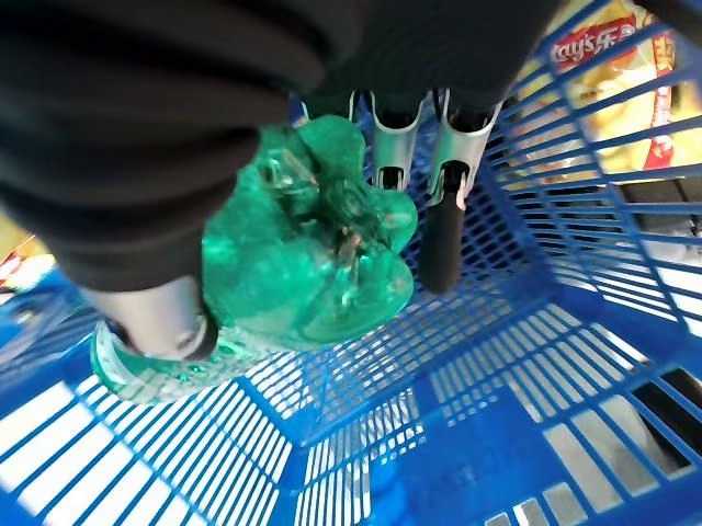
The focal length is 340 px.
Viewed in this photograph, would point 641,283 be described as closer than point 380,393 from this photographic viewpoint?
Yes

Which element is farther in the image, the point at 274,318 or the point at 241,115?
the point at 274,318

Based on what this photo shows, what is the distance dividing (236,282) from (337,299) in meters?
0.028

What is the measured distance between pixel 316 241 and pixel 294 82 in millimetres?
43

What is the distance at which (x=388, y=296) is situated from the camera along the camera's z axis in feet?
0.328

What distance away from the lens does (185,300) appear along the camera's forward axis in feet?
0.250

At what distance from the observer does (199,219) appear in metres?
0.061

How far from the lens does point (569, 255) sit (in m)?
0.295

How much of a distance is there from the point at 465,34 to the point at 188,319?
0.081 m

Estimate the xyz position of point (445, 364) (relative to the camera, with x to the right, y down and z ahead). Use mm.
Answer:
(117, 89, 363)

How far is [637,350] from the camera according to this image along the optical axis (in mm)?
242

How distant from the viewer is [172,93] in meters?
0.044

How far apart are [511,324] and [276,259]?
1.037ft

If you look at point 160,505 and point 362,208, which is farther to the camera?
point 160,505

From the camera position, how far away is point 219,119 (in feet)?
0.166

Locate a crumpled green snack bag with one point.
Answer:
(313, 247)

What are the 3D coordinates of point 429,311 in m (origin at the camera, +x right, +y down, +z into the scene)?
(0.102, 0.034, 0.370)

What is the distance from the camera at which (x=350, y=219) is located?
100 mm
